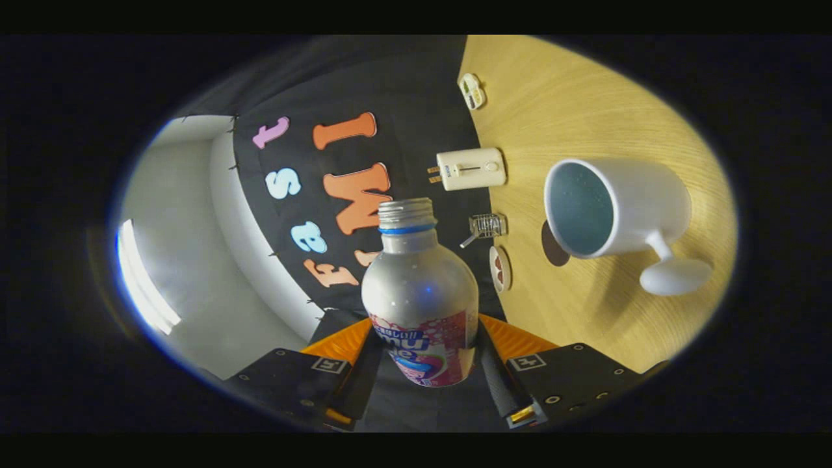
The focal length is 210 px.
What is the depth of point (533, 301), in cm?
48.0
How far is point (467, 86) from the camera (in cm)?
35.2
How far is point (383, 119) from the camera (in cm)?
68.2
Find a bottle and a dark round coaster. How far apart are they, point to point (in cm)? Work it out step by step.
Bottle: pixel (420, 294), depth: about 9.5 cm
Dark round coaster: pixel (556, 254), depth: about 31.6 cm
Offset across the image: about 23.2 cm
Depth offset = 31.6 - 9.5 = 22.1 cm
Total distance = sqrt(offset across the image^2 + depth offset^2) = sqrt(23.2^2 + 22.1^2) = 32.0 cm
